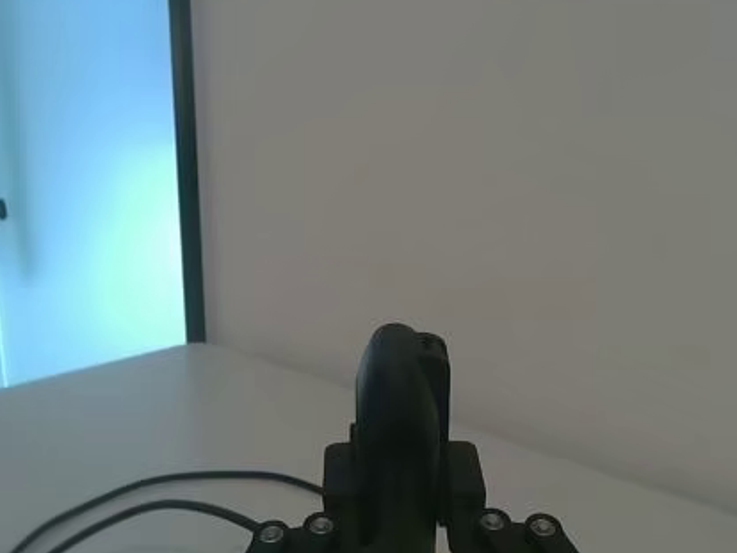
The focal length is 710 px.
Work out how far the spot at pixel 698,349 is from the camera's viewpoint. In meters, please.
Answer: 0.439m.
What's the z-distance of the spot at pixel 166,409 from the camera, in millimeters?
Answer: 577mm.
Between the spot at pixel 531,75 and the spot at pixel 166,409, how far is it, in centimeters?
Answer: 38.4cm.
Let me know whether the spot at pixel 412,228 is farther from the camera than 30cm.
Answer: Yep.
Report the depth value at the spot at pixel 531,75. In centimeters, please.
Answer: 48.9cm.
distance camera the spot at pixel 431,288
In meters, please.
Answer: 0.571m.
